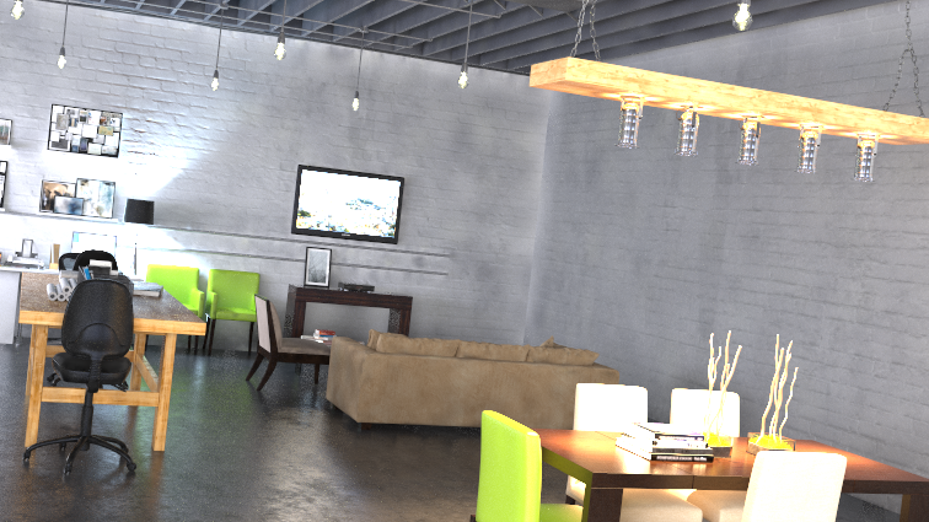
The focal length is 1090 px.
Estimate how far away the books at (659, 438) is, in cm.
495.4
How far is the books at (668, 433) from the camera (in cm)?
495.3
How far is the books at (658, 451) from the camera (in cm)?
495.5
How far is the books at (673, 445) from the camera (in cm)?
494.3
